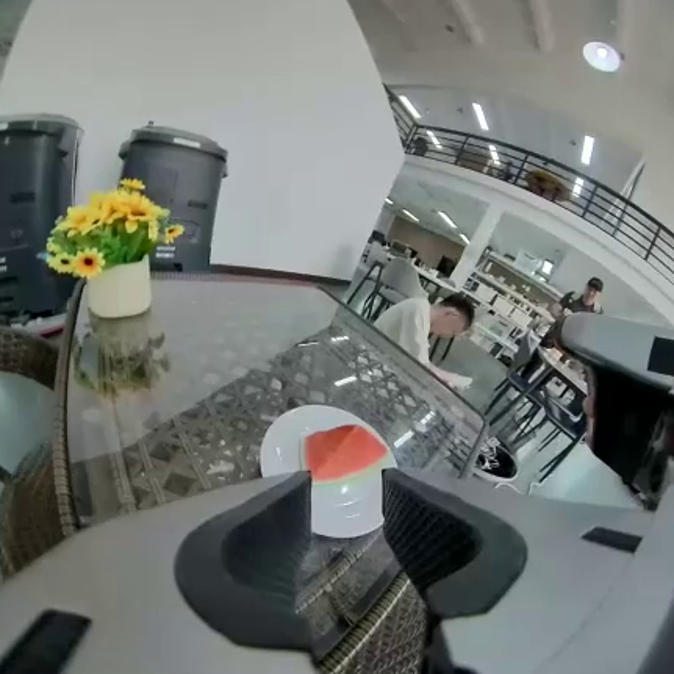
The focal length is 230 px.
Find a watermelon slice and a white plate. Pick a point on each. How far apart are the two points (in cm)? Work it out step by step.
Watermelon slice: at (347, 449), depth: about 20.5 cm
White plate: at (344, 509), depth: about 20.2 cm
Gap across the image: about 6.1 cm
Depth gap = 20.5 - 20.2 = 0.3 cm
Total distance = sqrt(gap across the image^2 + depth gap^2) = sqrt(6.1^2 + 0.3^2) = 6.1 cm
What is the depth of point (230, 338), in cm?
35.1
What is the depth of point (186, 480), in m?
0.168
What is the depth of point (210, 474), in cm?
18.2
